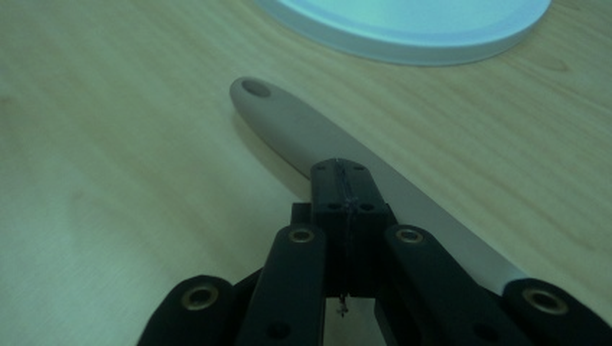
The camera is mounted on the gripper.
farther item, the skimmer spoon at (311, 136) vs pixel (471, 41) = pixel (471, 41)
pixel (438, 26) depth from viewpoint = 162mm
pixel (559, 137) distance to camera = 148mm
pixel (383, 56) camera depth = 158mm
